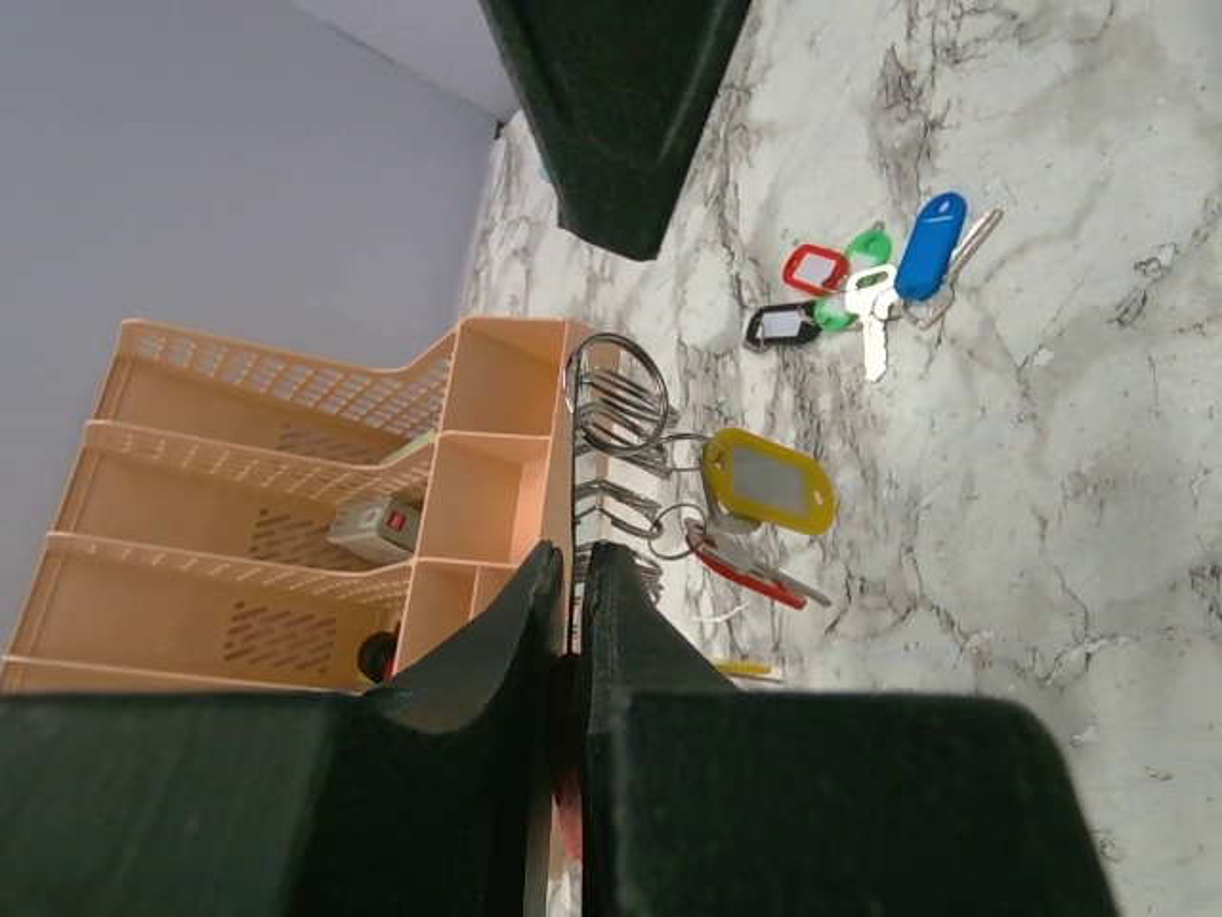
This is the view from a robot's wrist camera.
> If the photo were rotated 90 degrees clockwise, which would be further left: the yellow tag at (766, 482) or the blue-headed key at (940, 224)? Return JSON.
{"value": "the yellow tag"}
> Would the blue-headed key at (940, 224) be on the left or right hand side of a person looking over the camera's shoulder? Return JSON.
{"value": "right"}
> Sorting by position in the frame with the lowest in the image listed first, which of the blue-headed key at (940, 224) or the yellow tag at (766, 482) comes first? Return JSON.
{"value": "the yellow tag"}
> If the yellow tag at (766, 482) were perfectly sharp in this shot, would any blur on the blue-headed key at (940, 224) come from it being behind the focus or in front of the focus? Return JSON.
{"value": "behind the focus"}
